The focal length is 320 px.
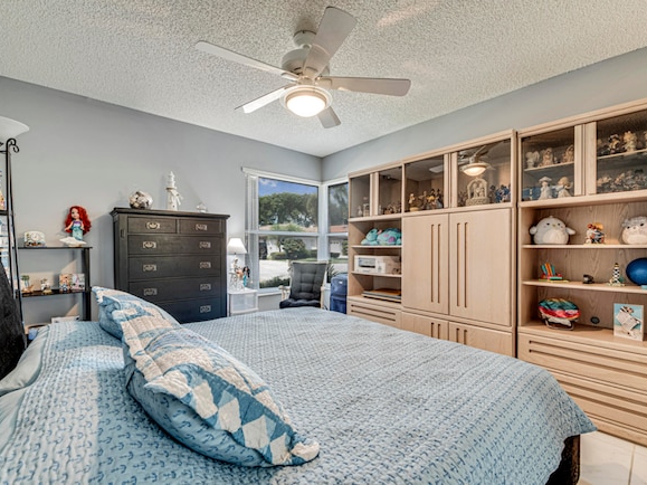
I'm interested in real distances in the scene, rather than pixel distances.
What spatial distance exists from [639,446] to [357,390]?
221 centimetres

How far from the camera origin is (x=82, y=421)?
0.67 metres

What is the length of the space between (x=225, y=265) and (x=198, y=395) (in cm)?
308

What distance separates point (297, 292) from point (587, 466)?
3171 millimetres

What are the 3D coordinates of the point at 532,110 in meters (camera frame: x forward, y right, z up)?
(3.00, 1.92, 1.22)

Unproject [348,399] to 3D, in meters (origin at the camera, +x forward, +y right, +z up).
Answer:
(1.15, 0.09, -0.57)

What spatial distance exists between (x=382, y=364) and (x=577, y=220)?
2.27 metres

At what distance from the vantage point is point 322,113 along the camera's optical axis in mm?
2514

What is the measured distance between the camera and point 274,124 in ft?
12.6

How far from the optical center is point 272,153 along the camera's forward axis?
4.66 meters

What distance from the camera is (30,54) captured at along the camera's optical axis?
2.42m

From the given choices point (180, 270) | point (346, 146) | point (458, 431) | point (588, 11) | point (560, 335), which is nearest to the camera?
point (458, 431)

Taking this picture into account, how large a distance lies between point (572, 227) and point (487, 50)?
157 centimetres

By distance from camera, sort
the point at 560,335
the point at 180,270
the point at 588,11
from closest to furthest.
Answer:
the point at 588,11
the point at 560,335
the point at 180,270

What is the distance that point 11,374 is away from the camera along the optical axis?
96 cm

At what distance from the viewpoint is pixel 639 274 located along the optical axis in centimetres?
222

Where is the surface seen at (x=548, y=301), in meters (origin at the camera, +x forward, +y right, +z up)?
(2.67, 1.84, -0.48)

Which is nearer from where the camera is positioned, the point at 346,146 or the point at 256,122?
the point at 256,122

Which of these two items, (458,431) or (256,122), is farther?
(256,122)

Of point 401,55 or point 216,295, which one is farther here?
point 216,295

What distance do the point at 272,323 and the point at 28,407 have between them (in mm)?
1563

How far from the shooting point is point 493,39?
7.59 ft

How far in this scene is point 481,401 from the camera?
1168mm
